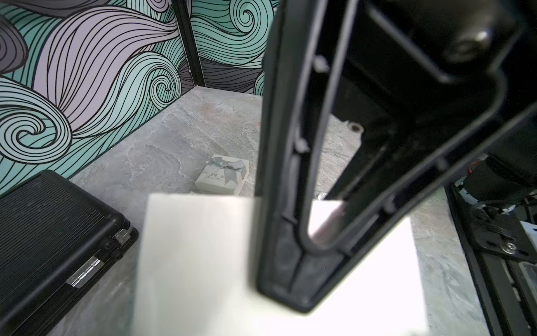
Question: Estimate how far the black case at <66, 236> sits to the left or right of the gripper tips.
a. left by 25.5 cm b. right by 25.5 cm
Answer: a

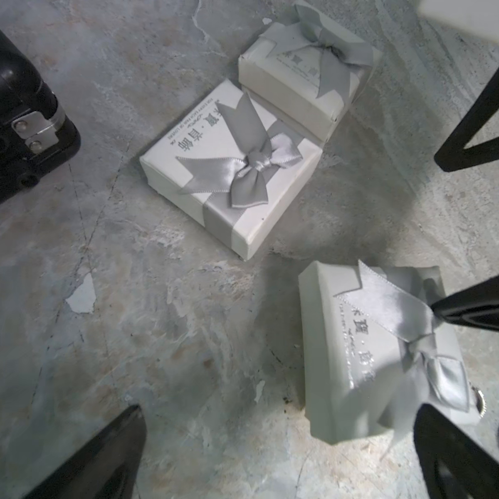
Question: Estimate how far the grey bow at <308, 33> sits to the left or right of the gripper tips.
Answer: Right by 1.9 cm.

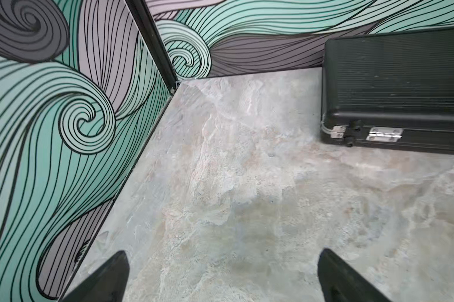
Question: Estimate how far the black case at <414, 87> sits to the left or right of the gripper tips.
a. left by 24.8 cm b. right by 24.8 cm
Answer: b

